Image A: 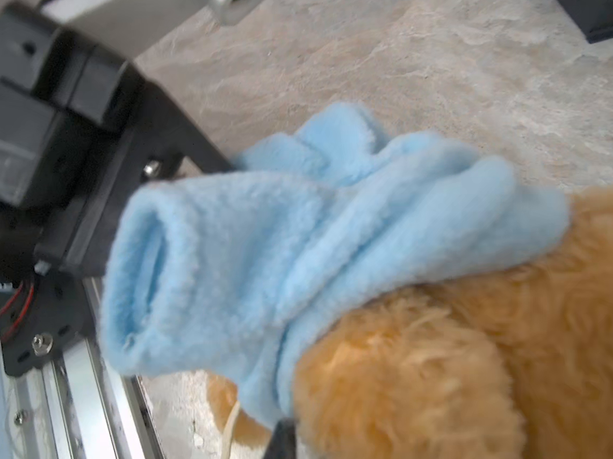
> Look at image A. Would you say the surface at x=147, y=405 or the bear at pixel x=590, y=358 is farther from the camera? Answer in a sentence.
The surface at x=147, y=405 is the more distant one.
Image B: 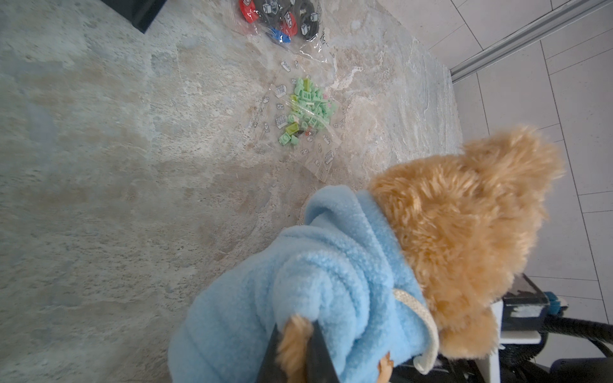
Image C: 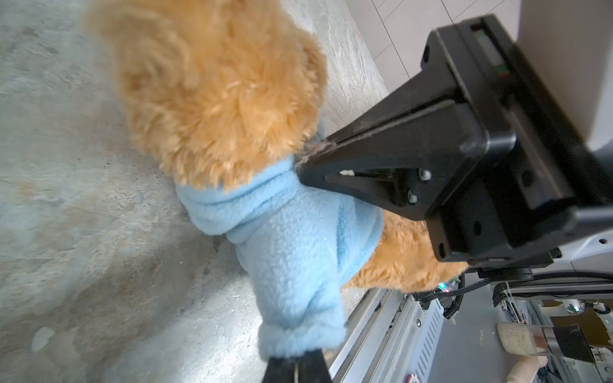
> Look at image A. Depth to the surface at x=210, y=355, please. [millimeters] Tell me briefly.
99 mm from the camera.
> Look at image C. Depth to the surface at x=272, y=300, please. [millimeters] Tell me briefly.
83 mm, roughly.
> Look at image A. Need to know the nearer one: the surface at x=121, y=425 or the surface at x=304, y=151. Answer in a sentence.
The surface at x=304, y=151 is nearer the lens.
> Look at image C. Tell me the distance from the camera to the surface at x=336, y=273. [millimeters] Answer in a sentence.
Its depth is about 101 mm.
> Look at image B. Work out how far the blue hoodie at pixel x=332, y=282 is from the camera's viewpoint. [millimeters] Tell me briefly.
Around 89 mm.
